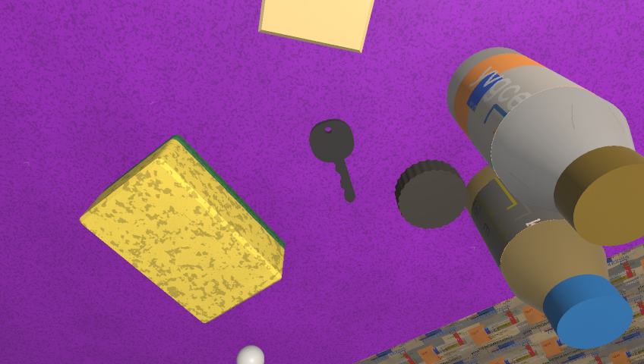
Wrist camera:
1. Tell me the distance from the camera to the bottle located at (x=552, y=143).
about 149mm
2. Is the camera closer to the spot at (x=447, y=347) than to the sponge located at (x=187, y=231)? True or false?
false
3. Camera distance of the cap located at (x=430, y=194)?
about 255mm
